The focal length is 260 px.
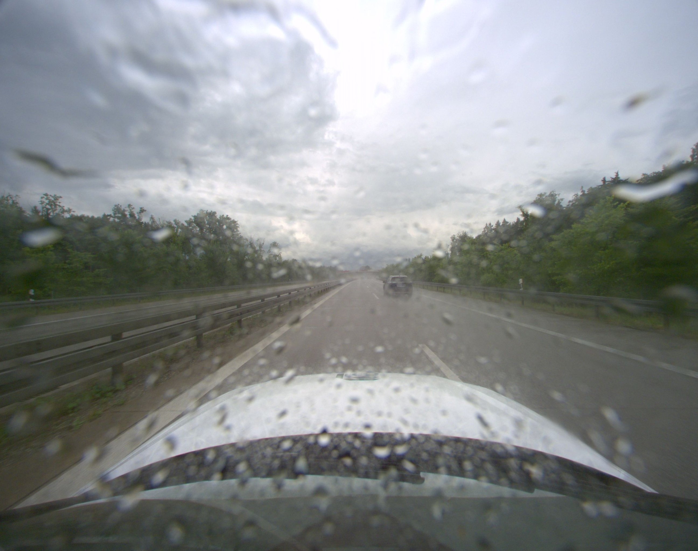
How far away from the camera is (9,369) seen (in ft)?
9.49

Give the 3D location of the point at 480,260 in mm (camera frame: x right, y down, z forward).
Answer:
(11520, -1184, 23692)

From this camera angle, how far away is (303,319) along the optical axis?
30.6 feet

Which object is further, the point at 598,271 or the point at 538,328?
the point at 598,271

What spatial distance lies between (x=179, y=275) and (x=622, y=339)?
33883mm

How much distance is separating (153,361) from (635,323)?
12533 millimetres

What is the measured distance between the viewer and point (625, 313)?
9.43m

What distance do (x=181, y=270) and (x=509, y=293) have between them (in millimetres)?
31064

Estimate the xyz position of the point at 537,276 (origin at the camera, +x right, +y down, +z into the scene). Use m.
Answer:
(11.10, 0.16, 15.78)

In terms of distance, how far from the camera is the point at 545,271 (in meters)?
15.5

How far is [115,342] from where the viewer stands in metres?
4.15

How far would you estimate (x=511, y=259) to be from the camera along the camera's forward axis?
2046 centimetres

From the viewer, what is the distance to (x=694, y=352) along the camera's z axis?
492 cm

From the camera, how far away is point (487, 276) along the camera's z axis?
21794 mm

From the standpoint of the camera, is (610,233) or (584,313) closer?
(584,313)

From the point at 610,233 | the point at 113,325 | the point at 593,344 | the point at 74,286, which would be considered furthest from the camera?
the point at 74,286

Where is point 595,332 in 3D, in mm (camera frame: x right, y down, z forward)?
(6292, 1496, 6795)

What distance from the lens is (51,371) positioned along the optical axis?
9.14ft

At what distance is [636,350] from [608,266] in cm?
824

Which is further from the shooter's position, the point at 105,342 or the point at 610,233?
the point at 610,233

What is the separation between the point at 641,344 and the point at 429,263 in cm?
3560

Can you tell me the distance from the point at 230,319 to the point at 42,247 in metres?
18.7

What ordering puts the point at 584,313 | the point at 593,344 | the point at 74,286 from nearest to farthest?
the point at 593,344, the point at 584,313, the point at 74,286
